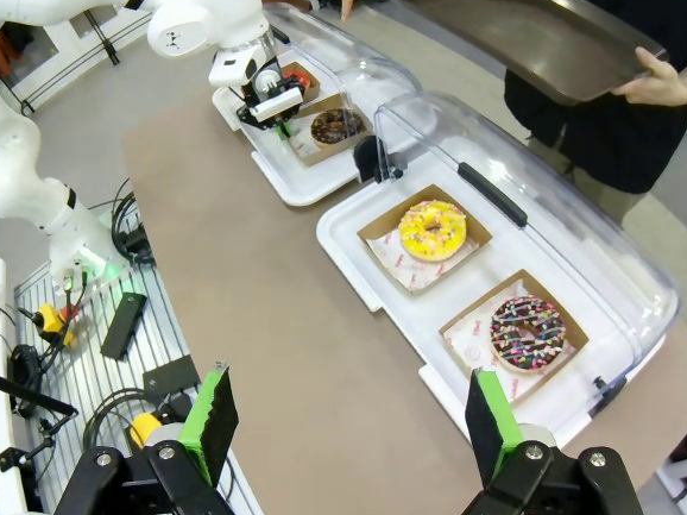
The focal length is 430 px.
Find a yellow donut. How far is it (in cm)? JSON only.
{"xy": [432, 228], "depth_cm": 58.8}
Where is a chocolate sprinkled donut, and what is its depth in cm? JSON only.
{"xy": [329, 127], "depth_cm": 75.6}
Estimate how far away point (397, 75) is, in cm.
57.2
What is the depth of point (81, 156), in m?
2.513
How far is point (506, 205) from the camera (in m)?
0.381
